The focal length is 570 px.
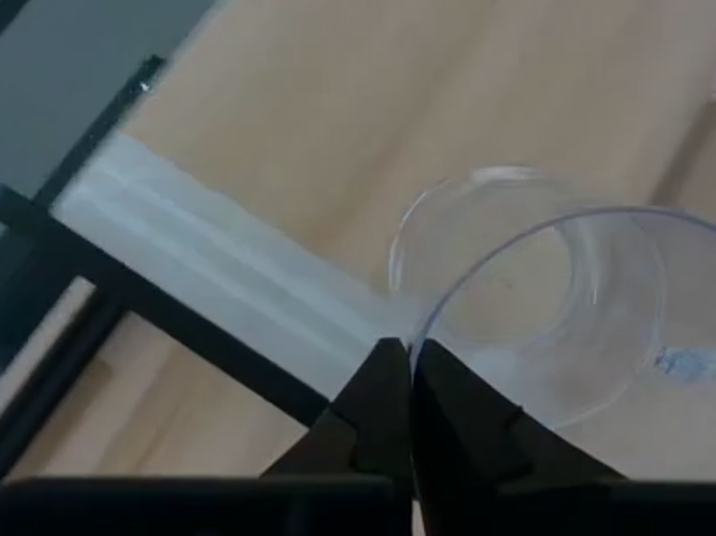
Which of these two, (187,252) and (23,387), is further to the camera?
(23,387)

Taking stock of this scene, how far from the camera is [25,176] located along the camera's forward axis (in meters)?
1.294

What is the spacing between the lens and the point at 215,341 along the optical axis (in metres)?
0.183

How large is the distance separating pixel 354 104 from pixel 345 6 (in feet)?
0.151

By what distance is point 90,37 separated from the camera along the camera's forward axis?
54.19 inches

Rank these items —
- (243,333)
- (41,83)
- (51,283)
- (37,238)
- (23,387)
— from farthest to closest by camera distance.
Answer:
(41,83), (51,283), (23,387), (243,333), (37,238)

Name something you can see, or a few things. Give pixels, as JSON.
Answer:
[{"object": "small clear plastic cup", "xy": [588, 320]}]

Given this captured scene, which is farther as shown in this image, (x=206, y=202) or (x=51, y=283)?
(x=51, y=283)

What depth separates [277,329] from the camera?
21.8cm

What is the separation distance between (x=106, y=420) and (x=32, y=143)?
3.902 ft

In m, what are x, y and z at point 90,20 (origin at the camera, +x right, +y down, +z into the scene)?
(-0.652, -0.605, 1.388)

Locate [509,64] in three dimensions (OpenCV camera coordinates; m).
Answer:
(0.063, -0.085, 0.237)

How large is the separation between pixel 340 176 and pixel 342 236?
0.97 inches

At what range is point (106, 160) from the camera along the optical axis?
231 mm

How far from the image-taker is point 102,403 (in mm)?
359

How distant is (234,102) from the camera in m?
0.235

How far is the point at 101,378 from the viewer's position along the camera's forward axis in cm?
36.2

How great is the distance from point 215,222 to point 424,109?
3.78 inches
